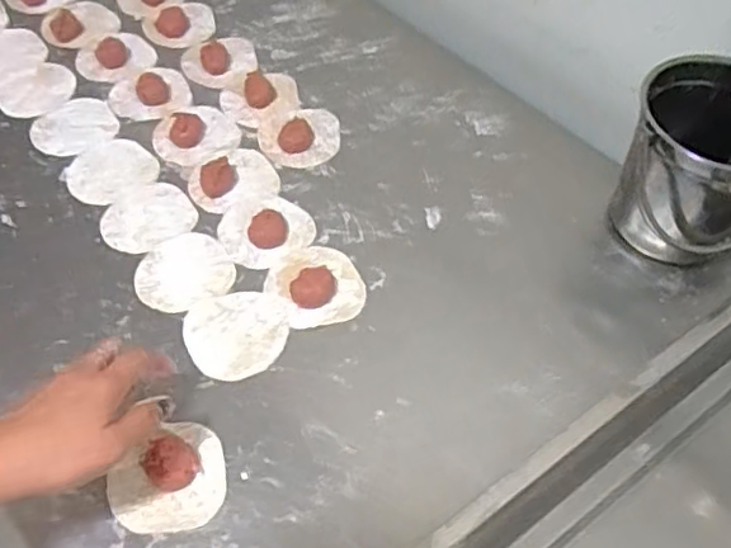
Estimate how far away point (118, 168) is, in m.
0.689
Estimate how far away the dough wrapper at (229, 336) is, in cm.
58.5
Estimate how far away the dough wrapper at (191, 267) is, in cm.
61.9
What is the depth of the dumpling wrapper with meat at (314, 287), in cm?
61.4
